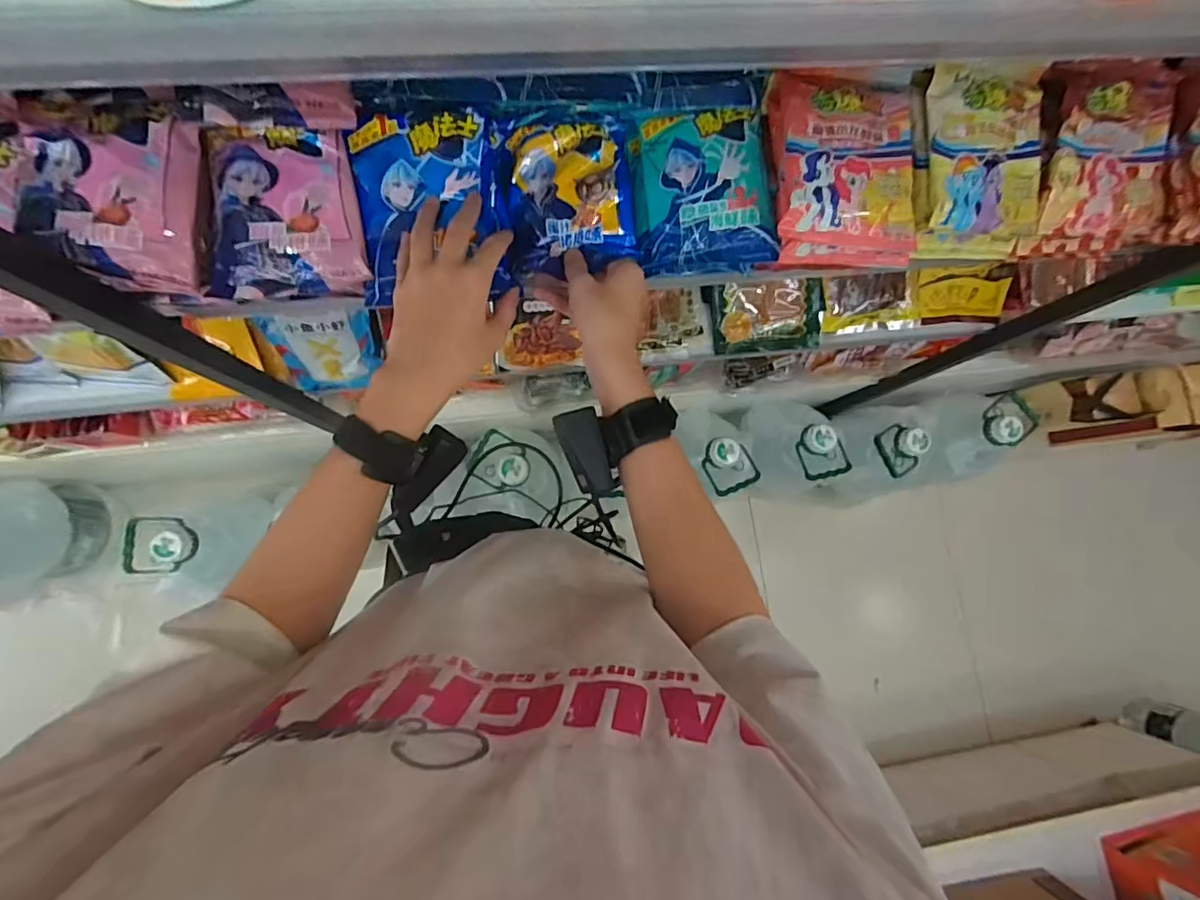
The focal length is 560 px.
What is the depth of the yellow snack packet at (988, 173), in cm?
54.9
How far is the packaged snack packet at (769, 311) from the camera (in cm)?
90.1
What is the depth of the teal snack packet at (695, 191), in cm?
55.4
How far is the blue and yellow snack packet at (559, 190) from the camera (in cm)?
54.2
